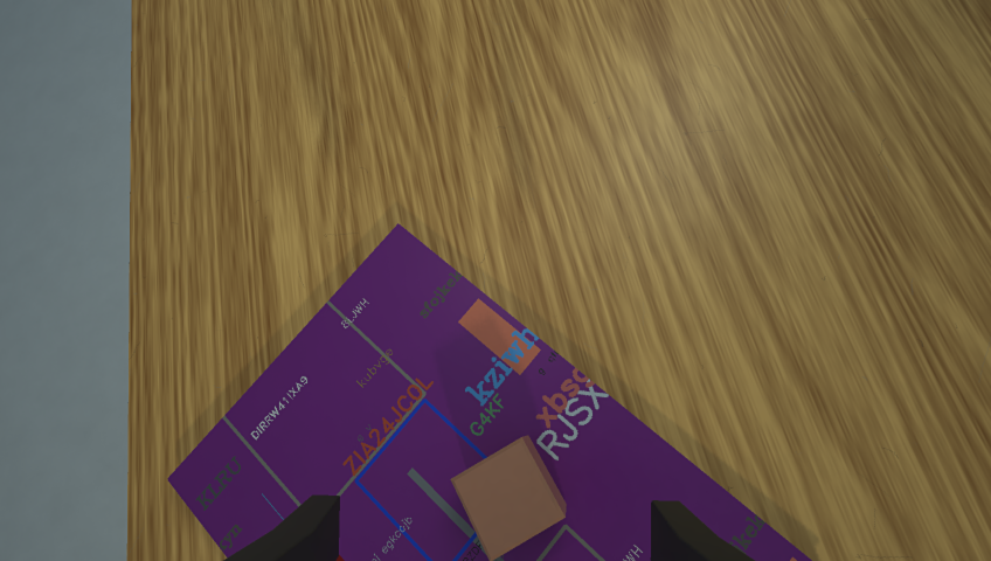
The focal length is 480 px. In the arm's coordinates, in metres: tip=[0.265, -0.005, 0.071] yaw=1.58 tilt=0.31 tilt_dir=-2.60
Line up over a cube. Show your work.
Cube: at (510, 497)
Spot straight below the gripper: (516, 499)
Offset right in the image ≈ -0.002 m
Offset up in the image ≈ 0.000 m
Image right, in the arm's axes = (cos(yaw), sin(yaw)) = (cos(1.58), sin(1.58)) = (-0.009, 1.000)
Image up, in the arm's axes = (-sin(yaw), cos(yaw)) = (-1.000, -0.009)
Move = offset right × image right + offset up × image up = -0.002 × (-0.009, 1.000) + 0.000 × (-1.000, -0.009) = (0.000, -0.002) m
Target = tip + move = (0.265, -0.005) + (0.000, -0.002) = (0.265, -0.007) m
Distance to move = √(0.000² + (-0.002)²) = 0.002 m
Already lined up (within 0.02 m)? 0.002 < 0.02, so yes
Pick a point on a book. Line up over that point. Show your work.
Book: at (428, 415)
Spot straight below the gripper: (516, 499)
Offset right in the image ≈ -0.044 m
Offset up in the image ≈ 0.029 m
Image right, in the arm's axes = (cos(yaw), sin(yaw)) = (cos(1.58), sin(1.58)) = (-0.009, 1.000)
Image up, in the arm's axes = (-sin(yaw), cos(yaw)) = (-1.000, -0.009)
Move = offset right × image right + offset up × image up = -0.044 × (-0.009, 1.000) + 0.029 × (-1.000, -0.009) = (-0.029, -0.044) m
Target = tip + move = (0.265, -0.005) + (-0.029, -0.044) = (0.236, -0.049) m
Distance to move = √((-0.029)² + (-0.044)²) = 0.053 m
Already lined up (within 0.02 m)? 0.053 ≥ 0.02, so no
